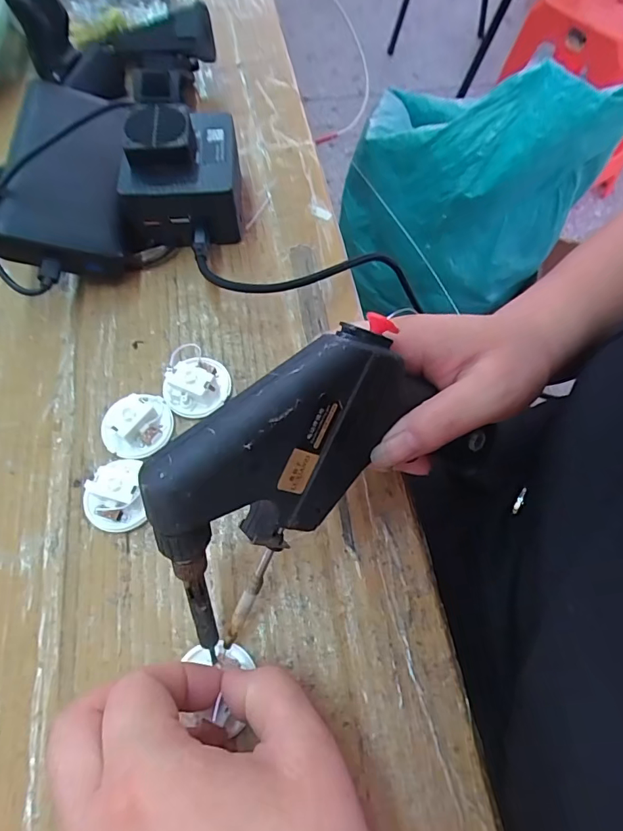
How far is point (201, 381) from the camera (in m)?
0.26
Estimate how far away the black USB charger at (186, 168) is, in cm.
31.2
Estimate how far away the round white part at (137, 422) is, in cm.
25.9
